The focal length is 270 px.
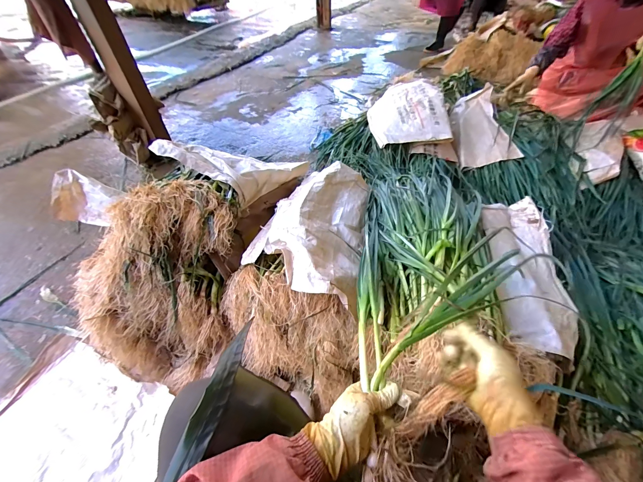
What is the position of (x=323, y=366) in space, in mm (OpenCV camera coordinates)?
(5, 279, 611)

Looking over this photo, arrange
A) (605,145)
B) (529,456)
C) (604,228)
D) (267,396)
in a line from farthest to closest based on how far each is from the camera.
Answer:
(605,145)
(604,228)
(267,396)
(529,456)

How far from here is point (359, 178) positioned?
923 mm

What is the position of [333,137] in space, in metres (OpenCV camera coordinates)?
(0.068, -0.585, 1.554)

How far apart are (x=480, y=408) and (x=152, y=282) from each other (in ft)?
2.309

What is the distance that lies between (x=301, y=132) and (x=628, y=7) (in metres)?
1.718

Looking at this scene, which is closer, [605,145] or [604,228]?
[604,228]

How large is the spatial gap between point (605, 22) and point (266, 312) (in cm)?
208.8

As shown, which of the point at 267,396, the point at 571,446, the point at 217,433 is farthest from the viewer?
the point at 571,446

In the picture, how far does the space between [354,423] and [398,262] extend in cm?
38.7

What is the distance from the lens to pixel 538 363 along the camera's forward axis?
485mm

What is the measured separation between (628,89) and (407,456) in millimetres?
1811

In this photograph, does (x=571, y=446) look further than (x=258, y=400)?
Yes

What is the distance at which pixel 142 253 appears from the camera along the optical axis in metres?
0.662

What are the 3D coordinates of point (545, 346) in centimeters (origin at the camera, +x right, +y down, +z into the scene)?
(43.4, 20.4, 53.2)

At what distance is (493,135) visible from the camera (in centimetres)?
120.8

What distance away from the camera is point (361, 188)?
0.918 meters

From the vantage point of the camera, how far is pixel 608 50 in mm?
1433

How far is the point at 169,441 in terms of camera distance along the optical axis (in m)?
0.346

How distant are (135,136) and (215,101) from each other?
3.137 ft

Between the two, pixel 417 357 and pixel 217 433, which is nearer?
pixel 217 433

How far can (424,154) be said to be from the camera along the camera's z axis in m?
1.158

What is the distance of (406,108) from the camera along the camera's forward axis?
1.211 m
